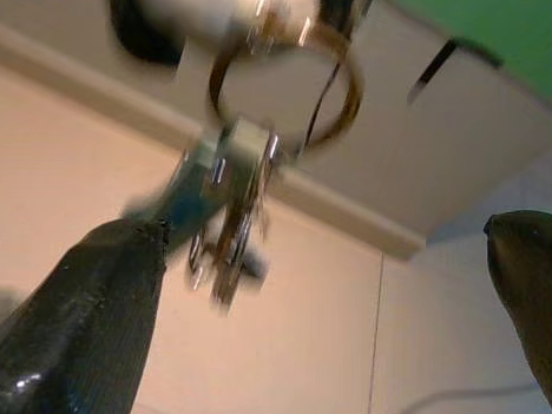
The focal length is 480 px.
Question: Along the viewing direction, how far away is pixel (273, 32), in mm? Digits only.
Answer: 89

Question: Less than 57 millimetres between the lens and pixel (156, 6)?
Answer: Nope

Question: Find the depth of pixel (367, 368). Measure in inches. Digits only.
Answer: 38.4

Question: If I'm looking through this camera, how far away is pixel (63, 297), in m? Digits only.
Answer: 0.068

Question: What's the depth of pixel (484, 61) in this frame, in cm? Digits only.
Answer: 77.0

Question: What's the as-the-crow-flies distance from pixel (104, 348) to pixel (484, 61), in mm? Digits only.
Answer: 835

